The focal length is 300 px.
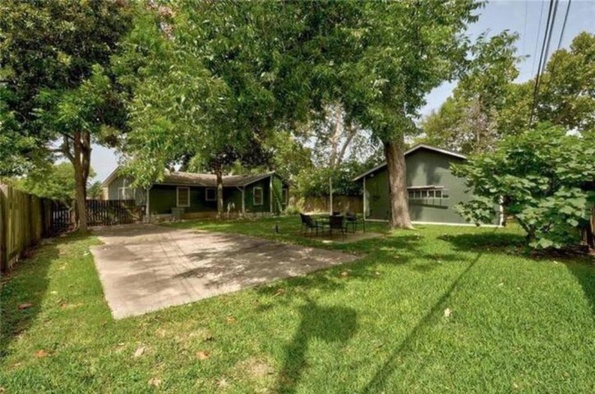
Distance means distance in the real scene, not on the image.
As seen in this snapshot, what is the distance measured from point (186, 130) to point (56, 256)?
6.48 metres

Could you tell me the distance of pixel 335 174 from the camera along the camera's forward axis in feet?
80.6

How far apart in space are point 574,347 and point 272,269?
4935 millimetres

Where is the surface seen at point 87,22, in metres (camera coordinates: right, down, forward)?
(-7.53, -6.24, 10.88)

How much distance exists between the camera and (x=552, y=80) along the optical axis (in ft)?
77.6

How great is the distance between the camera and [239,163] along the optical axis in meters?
21.9

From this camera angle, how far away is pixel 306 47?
16.3ft

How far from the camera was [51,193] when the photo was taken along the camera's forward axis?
26.7 metres

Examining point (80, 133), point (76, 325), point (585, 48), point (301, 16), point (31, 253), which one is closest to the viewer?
point (76, 325)

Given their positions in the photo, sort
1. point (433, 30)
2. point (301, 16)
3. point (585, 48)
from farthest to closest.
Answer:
point (585, 48) > point (433, 30) > point (301, 16)

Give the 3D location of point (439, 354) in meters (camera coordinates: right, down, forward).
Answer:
(1.43, 1.59, 3.05)

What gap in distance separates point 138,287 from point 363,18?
20.2 ft

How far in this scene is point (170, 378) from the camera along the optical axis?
2746 mm

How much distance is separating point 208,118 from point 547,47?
7.89 metres

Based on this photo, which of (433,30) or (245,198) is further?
(245,198)

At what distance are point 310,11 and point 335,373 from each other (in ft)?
16.8

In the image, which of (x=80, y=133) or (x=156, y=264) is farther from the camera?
(x=80, y=133)

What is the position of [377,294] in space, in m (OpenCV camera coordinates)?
(1.26, 1.54, 4.79)

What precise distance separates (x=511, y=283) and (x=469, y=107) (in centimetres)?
2698

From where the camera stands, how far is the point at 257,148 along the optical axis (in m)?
21.4

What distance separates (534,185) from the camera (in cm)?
705

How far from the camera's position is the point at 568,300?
438 cm
